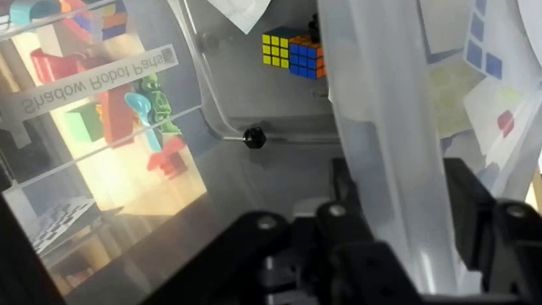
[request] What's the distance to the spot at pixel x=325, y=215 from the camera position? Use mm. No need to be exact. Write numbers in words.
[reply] one hundred twenty-three millimetres
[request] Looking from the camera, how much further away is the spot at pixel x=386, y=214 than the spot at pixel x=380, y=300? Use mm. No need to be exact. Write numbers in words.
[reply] sixty-one millimetres
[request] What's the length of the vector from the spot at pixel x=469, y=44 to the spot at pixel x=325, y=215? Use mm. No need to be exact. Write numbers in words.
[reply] two hundred nine millimetres
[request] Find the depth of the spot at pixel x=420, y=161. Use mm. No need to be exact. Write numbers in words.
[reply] one hundred thirty-six millimetres
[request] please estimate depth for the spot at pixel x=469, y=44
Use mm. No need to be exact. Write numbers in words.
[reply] two hundred eighty-four millimetres
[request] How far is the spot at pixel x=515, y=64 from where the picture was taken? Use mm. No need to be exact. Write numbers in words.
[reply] three hundred ten millimetres
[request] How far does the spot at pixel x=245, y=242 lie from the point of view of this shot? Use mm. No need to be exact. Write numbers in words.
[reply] one hundred twelve millimetres
